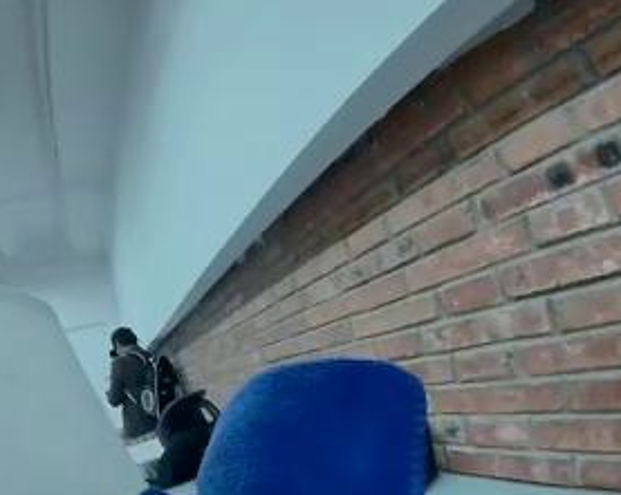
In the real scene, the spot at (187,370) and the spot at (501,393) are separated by 2015 millimeters, point to point.
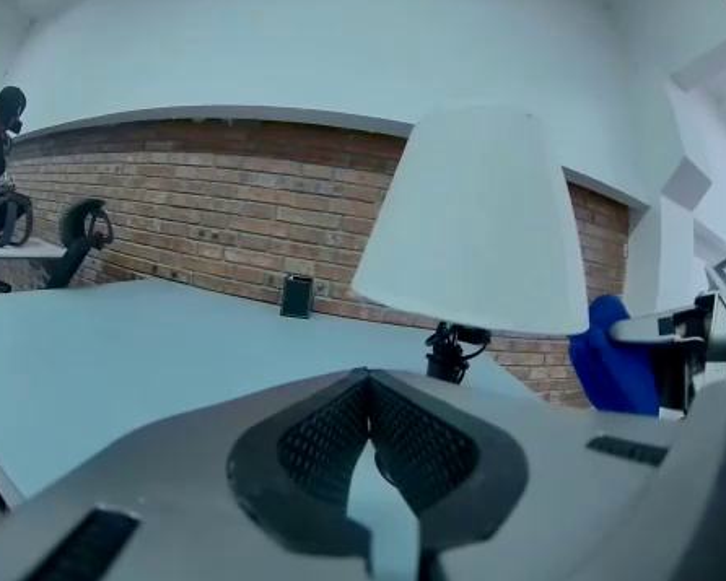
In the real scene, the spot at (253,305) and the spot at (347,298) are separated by 334 millimeters, point to point.
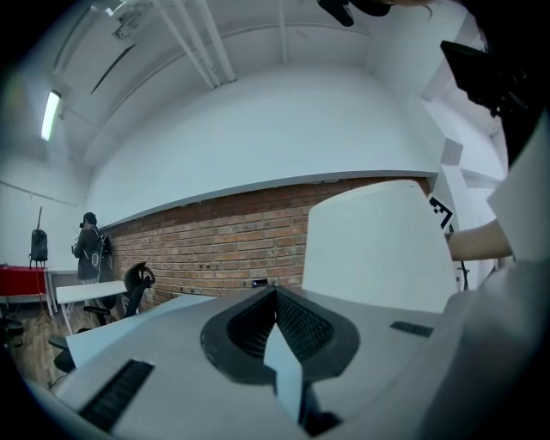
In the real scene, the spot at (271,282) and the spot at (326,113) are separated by 1246 millimeters, point to point.
